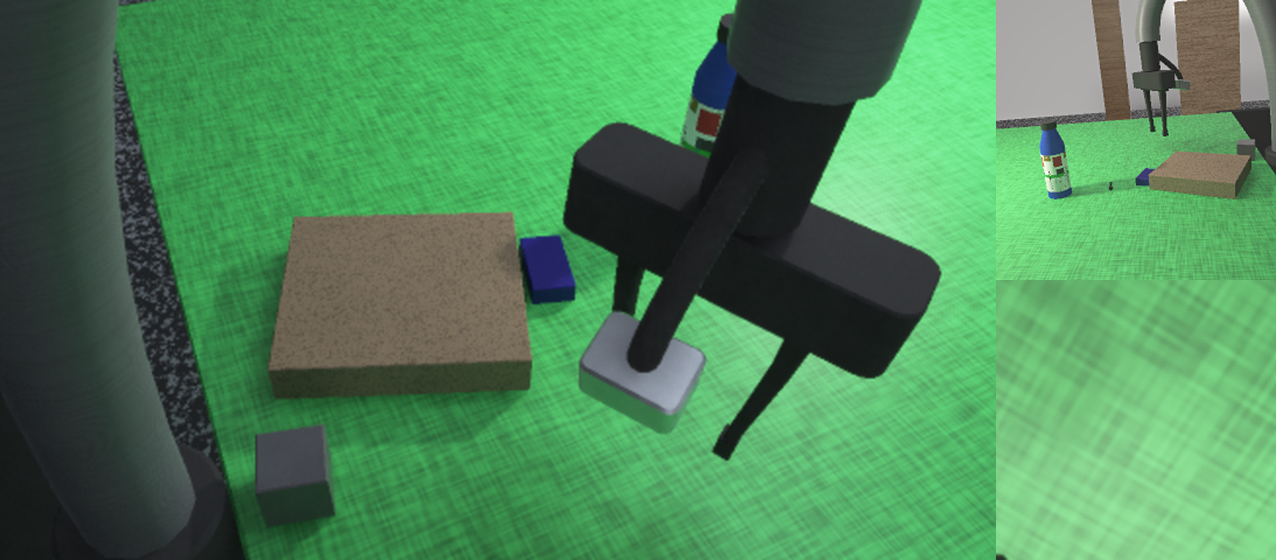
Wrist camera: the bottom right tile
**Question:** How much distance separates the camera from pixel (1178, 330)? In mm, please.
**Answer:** Looks like 150 millimetres.

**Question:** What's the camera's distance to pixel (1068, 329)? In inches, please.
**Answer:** Roughly 6.0 inches from the viewpoint.

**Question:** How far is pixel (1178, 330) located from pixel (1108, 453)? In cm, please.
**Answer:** Just about 3.9 centimetres.

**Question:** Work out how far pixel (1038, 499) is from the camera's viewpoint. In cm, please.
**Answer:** About 16.7 centimetres.

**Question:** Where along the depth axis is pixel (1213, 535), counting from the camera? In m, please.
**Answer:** About 0.168 metres.

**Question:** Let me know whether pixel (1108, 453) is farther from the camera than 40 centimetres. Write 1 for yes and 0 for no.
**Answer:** 0

